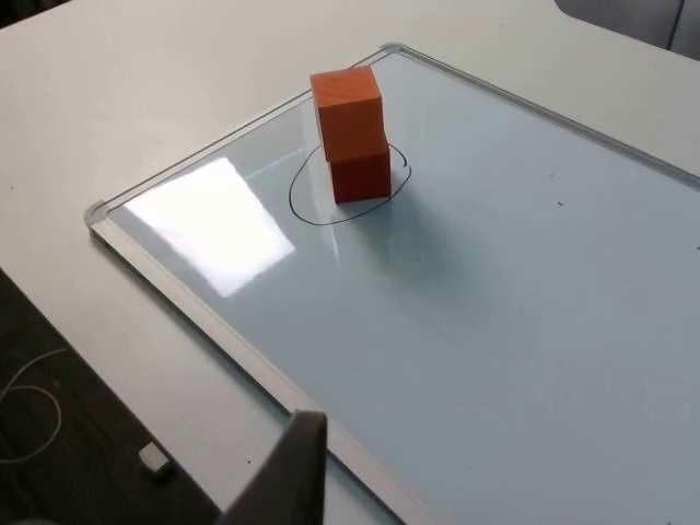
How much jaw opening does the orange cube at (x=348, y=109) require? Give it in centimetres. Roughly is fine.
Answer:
5 cm.
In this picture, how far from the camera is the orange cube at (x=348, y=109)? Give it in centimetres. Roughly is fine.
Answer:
50 cm.
